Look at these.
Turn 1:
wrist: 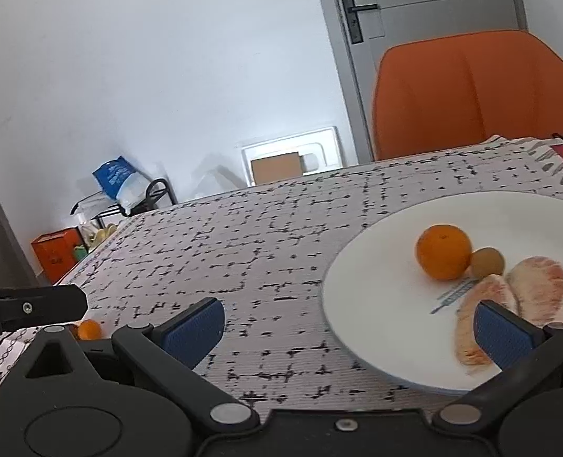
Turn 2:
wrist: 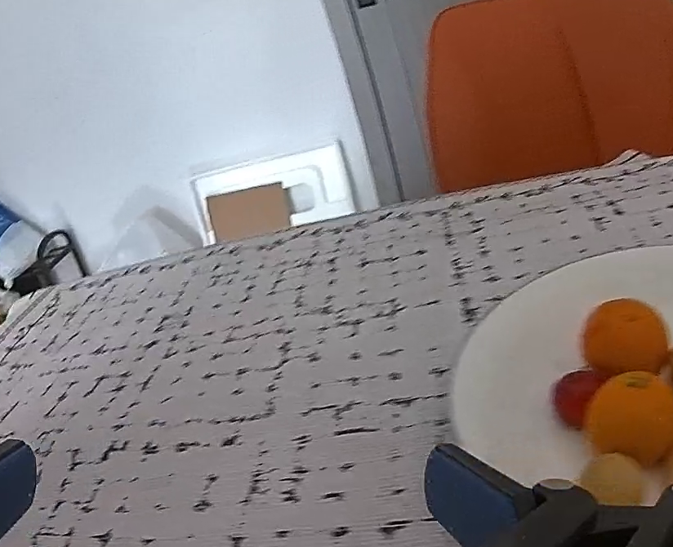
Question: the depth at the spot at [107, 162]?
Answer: 71.6in

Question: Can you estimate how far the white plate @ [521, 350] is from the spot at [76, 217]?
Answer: 74.9in

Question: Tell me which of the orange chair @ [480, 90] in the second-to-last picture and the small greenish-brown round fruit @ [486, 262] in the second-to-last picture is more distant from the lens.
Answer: the orange chair

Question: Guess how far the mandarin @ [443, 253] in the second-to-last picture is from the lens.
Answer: 10.1in

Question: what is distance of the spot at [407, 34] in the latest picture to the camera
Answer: 62.9in

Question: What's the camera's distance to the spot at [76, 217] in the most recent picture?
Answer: 74.9in

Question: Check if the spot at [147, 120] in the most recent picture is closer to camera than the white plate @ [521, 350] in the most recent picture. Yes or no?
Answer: no

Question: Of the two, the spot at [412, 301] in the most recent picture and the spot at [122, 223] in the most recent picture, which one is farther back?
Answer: the spot at [122, 223] in the most recent picture

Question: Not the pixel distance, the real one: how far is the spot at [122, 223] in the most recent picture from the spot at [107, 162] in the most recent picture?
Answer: 8.3in

